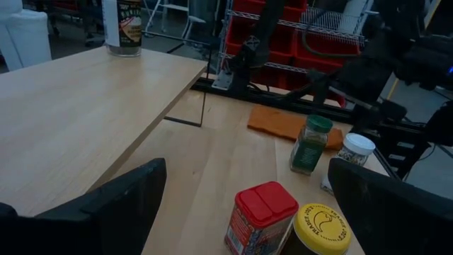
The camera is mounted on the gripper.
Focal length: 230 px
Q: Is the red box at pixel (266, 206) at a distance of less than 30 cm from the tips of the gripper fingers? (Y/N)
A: Y.
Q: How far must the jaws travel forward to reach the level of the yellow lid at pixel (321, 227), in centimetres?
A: About 6.2 cm.
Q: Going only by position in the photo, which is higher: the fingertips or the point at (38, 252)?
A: The fingertips.
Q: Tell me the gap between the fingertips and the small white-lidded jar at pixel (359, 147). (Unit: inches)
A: About 11.9 in.
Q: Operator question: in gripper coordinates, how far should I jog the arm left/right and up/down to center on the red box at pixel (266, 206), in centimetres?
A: Right: 3.1 cm, down: 10.5 cm.
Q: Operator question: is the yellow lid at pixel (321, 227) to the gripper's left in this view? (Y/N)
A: N.
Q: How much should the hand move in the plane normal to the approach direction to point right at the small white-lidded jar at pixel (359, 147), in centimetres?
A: Right: 18.7 cm, down: 8.8 cm.
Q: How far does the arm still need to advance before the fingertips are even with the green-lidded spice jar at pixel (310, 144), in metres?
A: About 0.272 m.
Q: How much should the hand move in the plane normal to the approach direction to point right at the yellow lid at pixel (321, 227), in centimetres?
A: Right: 7.2 cm, down: 9.4 cm.
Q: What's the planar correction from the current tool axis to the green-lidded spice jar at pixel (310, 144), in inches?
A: Right: 5.2 in, down: 4.2 in.
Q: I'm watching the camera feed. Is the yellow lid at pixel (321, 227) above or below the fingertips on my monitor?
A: Below.
